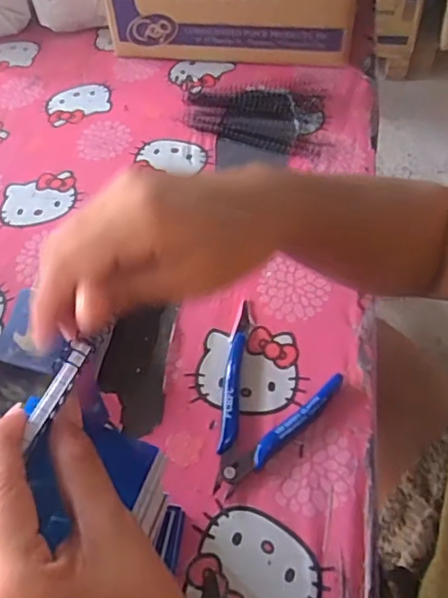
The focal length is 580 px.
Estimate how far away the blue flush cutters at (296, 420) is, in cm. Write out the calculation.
Endpoints: (245, 301), (227, 495)
True span ~ 14.7 cm
Span in pixels = sqrt((245 - 227)**2 + (495 - 301)**2) = 195 px
Distance = focal length * true span / span in pixels = 580 * 14.7 / 195 = 43.7 cm
